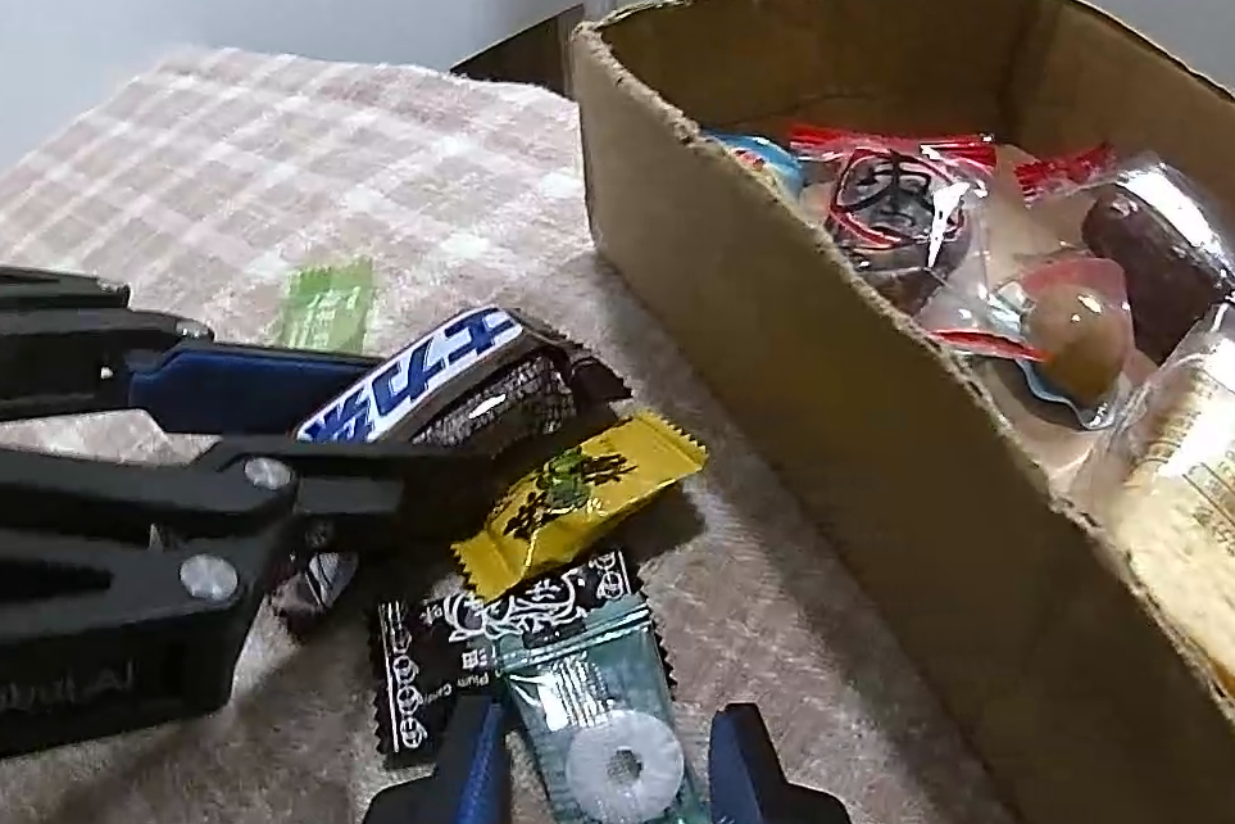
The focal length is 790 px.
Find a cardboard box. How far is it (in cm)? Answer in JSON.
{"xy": [1158, 798], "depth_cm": 7.3}
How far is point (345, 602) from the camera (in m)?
0.146
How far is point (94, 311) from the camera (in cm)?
12.8
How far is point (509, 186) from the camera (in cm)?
22.1
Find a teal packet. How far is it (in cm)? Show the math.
Position in the image: (589, 695)
Edges: (542, 777), (676, 734)
Size in the image = sqrt((676 - 542)**2 + (777 - 734)**2) = 141 px
True size ~ 2.2 cm
Depth = focal length * true size / size in the image = 790 * 2.2 / 141 = 12.3 cm
